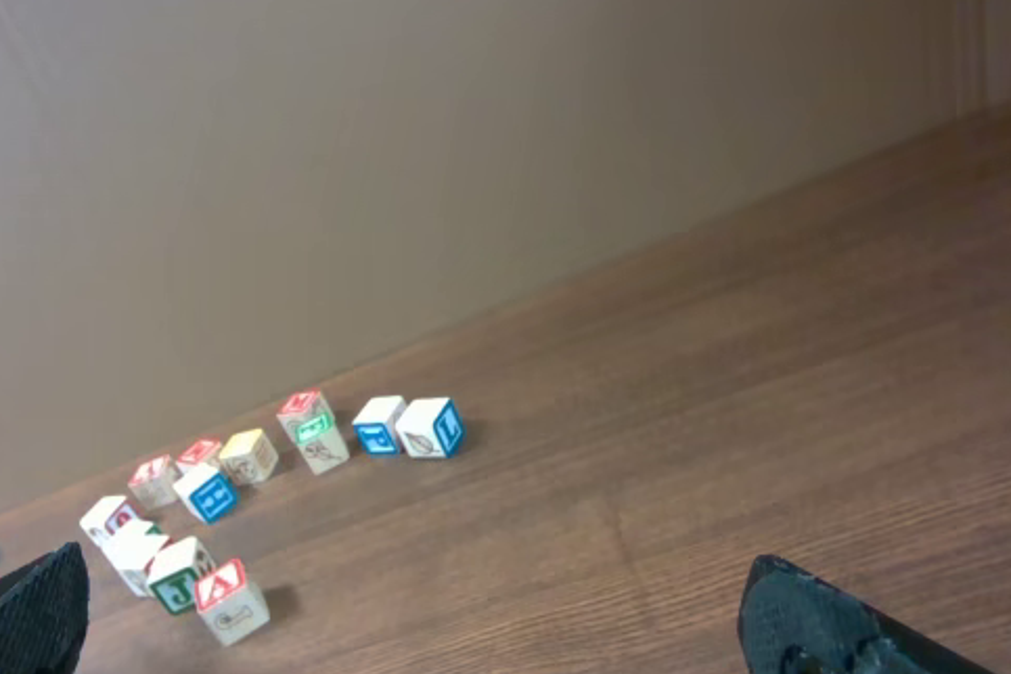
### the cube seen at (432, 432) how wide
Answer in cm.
4.5 cm.

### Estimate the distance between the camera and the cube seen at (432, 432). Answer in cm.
44.1 cm.

